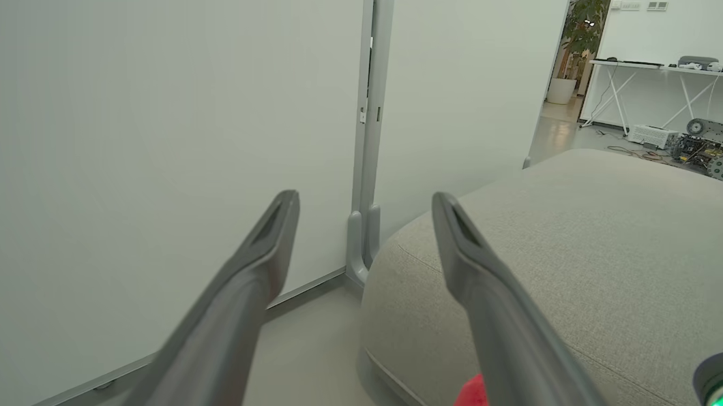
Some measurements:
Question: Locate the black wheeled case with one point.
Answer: not in frame

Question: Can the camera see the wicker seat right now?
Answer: nope

